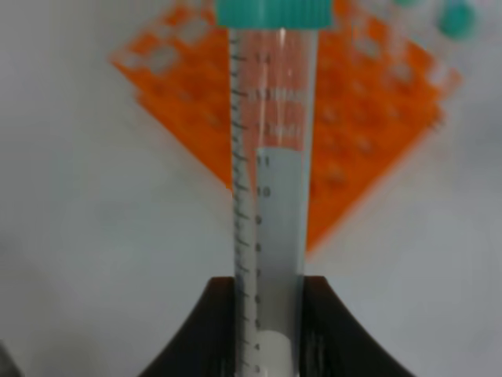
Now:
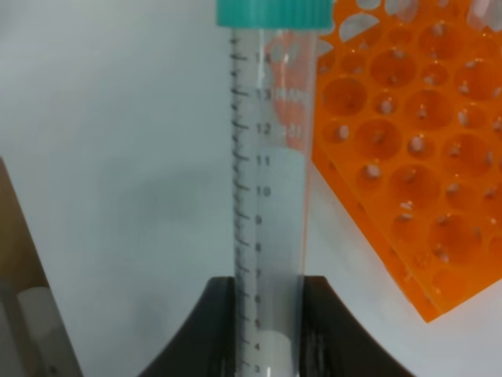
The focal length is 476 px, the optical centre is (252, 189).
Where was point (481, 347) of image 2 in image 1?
[343, 262]
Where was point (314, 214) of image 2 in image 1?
[196, 191]
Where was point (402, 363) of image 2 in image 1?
hidden
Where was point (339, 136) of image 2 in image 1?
[195, 120]
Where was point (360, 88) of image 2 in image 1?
[204, 78]
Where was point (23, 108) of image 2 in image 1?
out of view
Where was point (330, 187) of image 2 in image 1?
[204, 166]
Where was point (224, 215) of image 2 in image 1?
[119, 210]
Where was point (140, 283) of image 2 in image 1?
[55, 286]
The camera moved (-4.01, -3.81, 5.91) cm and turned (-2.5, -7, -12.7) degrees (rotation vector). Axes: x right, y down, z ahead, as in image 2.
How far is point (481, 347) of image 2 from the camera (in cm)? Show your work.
Same point in image 1: (343, 262)
Lens distortion: small
Corrected for the turn = (343, 262) rotated by (2.5, 7, 12.7) degrees = (387, 268)
Parallax in x = 387 − 481 = -94 px
Pixels from centre = 387 − 252 = 135 px
Depth = (focal length × move right − pixels from centre × move ahead) / parallax = (476 × (-4.01) − 135 × 5.91) / (-94) = (-1908.76 − 797.85) / (-94) = -2706.61 / (-94) = 28.8 cm
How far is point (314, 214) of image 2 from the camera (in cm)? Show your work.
Same point in image 1: (196, 191)
Lens distortion: small
Corrected for the turn = (196, 191) rotated by (2.5, 7, 12.7) degrees = (257, 165)
Parallax in x = 257 − 314 = -57 px
Pixels from centre = 257 − 252 = 5 px
Depth = (focal length × move right − pixels from centre × move ahead) / parallax = (476 × (-4.01) − 5 × 5.91) / (-57) = (-1908.76 − 29.55) / (-57) = -1938.31 / (-57) = 34.0 cm
